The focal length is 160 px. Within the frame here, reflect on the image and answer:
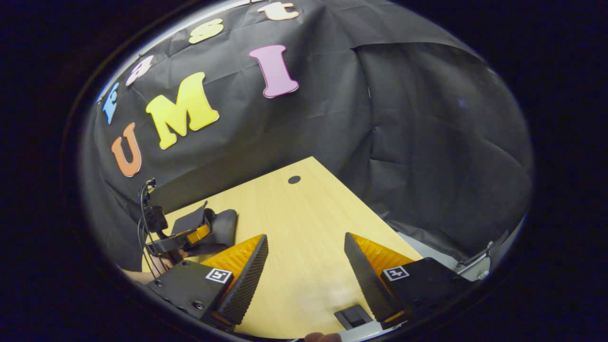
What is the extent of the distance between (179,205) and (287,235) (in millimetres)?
722

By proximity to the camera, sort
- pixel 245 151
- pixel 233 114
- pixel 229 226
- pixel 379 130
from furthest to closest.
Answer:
pixel 379 130 > pixel 245 151 > pixel 233 114 > pixel 229 226

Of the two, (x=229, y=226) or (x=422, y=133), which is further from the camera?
(x=422, y=133)

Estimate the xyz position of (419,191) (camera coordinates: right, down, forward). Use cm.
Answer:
(68.0, 10.6, 71.0)

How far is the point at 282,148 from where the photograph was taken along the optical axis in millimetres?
705

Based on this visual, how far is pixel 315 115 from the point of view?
2.211 feet

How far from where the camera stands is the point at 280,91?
0.554m

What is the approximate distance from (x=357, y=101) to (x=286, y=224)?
716 mm

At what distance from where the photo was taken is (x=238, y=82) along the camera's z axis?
476 mm

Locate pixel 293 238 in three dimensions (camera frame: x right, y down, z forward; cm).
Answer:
(-2.9, 19.0, 37.0)

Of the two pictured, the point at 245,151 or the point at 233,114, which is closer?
the point at 233,114

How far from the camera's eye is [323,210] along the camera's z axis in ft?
1.410

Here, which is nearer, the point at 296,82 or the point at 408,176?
the point at 296,82

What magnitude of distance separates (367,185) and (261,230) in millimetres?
806

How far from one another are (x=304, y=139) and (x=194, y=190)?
64.4 centimetres

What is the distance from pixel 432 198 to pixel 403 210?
0.247 metres

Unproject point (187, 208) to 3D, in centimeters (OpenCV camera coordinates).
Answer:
(-63.4, 20.5, 62.8)

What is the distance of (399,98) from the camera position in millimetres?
530

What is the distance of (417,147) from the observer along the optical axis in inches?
23.86

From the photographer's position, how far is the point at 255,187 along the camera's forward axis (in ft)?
2.113

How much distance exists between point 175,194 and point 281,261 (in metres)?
0.723

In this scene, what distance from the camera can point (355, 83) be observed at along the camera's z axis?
1.985ft

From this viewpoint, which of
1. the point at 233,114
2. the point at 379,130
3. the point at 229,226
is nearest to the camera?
the point at 229,226
